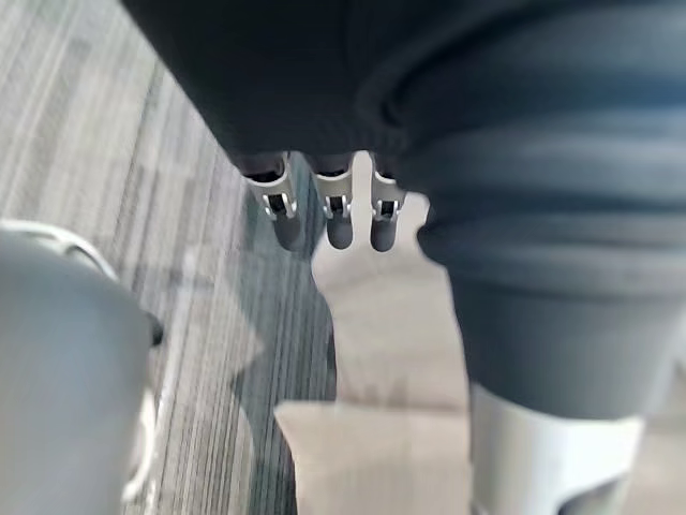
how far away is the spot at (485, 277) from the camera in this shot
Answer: about 6.3 cm
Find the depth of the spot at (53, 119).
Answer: about 50.8 cm
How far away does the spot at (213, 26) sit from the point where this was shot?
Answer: about 5.5 cm
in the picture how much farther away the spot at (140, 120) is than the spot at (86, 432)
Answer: about 41.3 cm
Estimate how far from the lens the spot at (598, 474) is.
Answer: about 6.7 cm
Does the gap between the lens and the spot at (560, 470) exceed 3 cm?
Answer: yes
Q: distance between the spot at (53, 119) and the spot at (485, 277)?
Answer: about 70.8 cm
